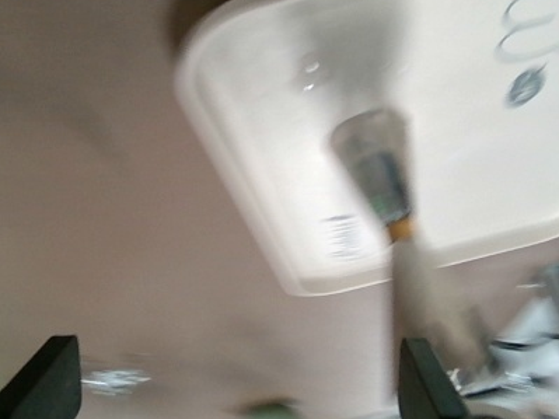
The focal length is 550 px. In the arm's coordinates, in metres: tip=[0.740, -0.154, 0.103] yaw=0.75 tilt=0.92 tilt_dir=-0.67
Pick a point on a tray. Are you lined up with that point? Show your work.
Tray: at (269, 102)
Where the gripper would land if lowered vertically: (199, 122)
Offset right in the picture ~ 0.029 m
Offset up in the picture ~ 0.000 m
Picture right, in the arm's axes = (cos(yaw), sin(yaw)) = (cos(0.75), sin(0.75)) = (0.732, 0.682)
Picture up, in the arm's axes = (-sin(yaw), cos(yaw)) = (-0.682, 0.732)
Move = offset right * picture right + offset up * picture up = 0.029 * (0.732, 0.682) + 0.000 * (-0.682, 0.732) = (0.021, 0.020) m
Target = tip + move = (0.740, -0.154) + (0.021, 0.020) = (0.761, -0.134) m
Length of the move = sqrt(0.021**2 + 0.020**2) = 0.029 m
Lined up (within 0.02 m)? 0.029 >= 0.02, so no
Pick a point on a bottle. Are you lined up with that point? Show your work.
Bottle: at (377, 159)
Where the gripper would land if lowered vertically: (199, 122)
Offset right in the picture ~ 0.076 m
Offset up in the picture ~ -0.037 m
Picture right, in the arm's axes = (cos(yaw), sin(yaw)) = (cos(0.75), sin(0.75)) = (0.732, 0.682)
Picture up, in the arm's axes = (-sin(yaw), cos(yaw)) = (-0.682, 0.732)
Move = offset right * picture right + offset up * picture up = 0.076 * (0.732, 0.682) + (-0.037) * (-0.682, 0.732) = (0.081, 0.025) m
Target = tip + move = (0.740, -0.154) + (0.081, 0.025) = (0.821, -0.129) m
Length of the move = sqrt(0.081**2 + 0.025**2) = 0.085 m
Lined up (within 0.02 m)? 0.085 >= 0.02, so no
